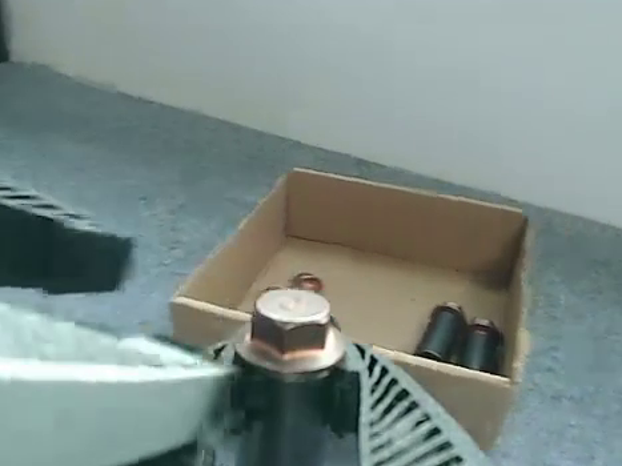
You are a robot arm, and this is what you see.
Give me the depth of the point at (125, 124). Report lengths in centimeters.
59.4cm.
Give the 3D distance separating the point at (125, 124) and the point at (129, 185). Report lengths in centimeters.
13.3cm.
I need to know which of the point at (29, 128) and the point at (508, 215) is farther from the camera.
The point at (29, 128).
What's the distance to the point at (129, 185) from the camera position, in centimeters?
48.6cm.
Give me the depth of the point at (229, 397). Report lengths in centimeters.
10.9cm.
Is it the point at (267, 172) or the point at (608, 76) that's farther from the camera?
The point at (267, 172).
